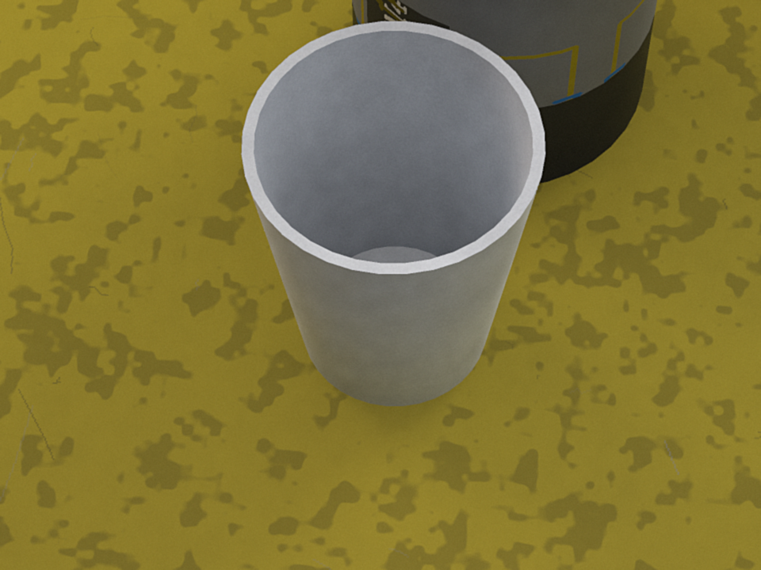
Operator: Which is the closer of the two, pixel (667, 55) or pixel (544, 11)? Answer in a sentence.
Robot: It looks like pixel (544, 11) is nearer.
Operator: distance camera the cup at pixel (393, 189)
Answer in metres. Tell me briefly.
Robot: About 0.601 m from the camera.
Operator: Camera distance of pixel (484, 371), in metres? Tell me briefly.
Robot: Looks like 0.606 m.
